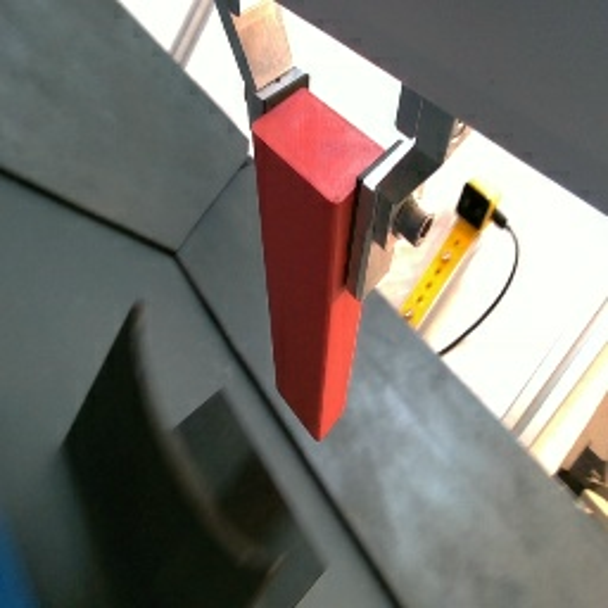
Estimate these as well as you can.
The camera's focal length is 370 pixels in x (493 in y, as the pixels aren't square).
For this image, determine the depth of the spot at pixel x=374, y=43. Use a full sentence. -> The estimated depth of the spot at pixel x=374, y=43 from the camera is 78 mm.
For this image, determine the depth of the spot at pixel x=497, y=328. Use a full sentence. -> The estimated depth of the spot at pixel x=497, y=328 from the camera is 521 mm.
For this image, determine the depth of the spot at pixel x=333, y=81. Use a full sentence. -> The estimated depth of the spot at pixel x=333, y=81 from the camera is 744 mm.
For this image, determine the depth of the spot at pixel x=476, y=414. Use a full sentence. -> The estimated depth of the spot at pixel x=476, y=414 from the camera is 418 mm.
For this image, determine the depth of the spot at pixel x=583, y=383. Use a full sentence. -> The estimated depth of the spot at pixel x=583, y=383 from the camera is 444 mm.
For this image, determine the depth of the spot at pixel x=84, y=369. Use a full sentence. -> The estimated depth of the spot at pixel x=84, y=369 from the camera is 252 mm.
